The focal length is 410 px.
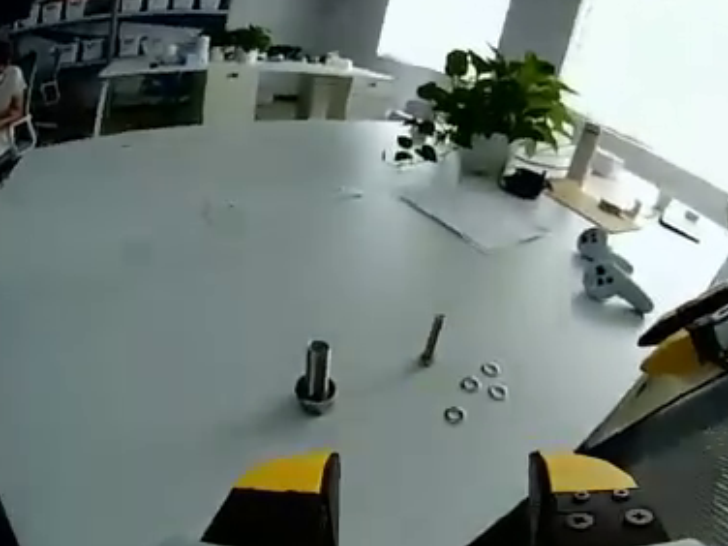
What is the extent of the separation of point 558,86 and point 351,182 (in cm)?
58.7

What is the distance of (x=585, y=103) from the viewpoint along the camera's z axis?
2.387 meters

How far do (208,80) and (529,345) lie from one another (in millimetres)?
3024

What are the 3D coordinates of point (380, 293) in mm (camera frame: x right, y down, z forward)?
(21, 26, 518)

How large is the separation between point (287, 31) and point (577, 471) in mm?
6159

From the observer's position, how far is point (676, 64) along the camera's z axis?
5.837 ft

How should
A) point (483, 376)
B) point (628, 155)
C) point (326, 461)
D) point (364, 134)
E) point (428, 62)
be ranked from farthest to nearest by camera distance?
point (428, 62)
point (628, 155)
point (364, 134)
point (483, 376)
point (326, 461)

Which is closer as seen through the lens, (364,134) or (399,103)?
(364,134)

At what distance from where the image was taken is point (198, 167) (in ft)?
2.630

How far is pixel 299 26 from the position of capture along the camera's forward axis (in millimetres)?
5061

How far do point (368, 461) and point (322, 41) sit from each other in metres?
5.946

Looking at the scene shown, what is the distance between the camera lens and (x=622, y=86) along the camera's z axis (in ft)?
6.996

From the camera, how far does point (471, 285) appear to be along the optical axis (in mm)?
564

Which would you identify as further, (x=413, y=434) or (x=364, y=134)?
(x=364, y=134)

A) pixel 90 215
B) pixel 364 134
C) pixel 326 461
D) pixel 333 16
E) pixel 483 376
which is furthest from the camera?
pixel 333 16

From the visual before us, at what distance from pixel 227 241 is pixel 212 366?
24.5cm

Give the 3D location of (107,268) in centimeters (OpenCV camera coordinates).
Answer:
(-34.7, -0.7, 47.1)

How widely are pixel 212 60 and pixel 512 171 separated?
310.6 centimetres

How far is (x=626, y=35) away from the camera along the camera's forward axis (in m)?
1.994

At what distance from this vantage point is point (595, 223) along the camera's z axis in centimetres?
90.8

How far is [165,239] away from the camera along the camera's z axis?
55.1cm

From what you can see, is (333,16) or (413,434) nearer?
(413,434)

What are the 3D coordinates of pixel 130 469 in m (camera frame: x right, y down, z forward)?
(-0.193, 0.152, 0.261)
